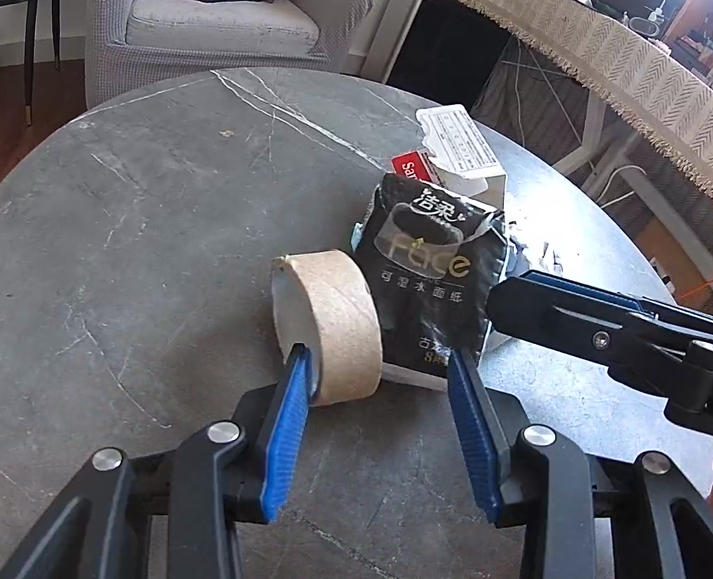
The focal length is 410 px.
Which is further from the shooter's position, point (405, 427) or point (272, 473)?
point (405, 427)

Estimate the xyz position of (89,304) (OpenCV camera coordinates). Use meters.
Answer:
(-0.104, 0.008, 0.135)

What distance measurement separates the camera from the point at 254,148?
0.23 m

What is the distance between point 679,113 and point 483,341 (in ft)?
2.67

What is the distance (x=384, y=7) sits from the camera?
1366 mm

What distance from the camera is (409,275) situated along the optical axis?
5.61 inches

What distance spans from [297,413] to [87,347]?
88 mm

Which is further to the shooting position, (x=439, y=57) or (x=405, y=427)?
(x=439, y=57)

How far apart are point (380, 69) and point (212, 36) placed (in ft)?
2.80

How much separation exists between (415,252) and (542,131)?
4.992 feet

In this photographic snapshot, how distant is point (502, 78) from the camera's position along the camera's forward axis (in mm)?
1480

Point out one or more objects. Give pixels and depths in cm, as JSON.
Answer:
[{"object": "black tissue pack", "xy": [430, 291], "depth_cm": 14.0}, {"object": "cardboard tape core", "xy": [332, 326], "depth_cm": 12.3}, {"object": "round grey marbled table", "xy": [105, 238], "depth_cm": 15.4}]

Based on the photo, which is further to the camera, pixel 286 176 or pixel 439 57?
pixel 439 57

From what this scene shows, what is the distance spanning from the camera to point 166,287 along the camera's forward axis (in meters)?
0.15

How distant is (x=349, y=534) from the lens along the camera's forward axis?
0.12 metres

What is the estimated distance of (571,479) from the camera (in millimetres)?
62

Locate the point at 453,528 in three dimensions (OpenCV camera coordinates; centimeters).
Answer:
(3.3, 8.8, 12.8)

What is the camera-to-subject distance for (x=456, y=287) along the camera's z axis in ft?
0.46
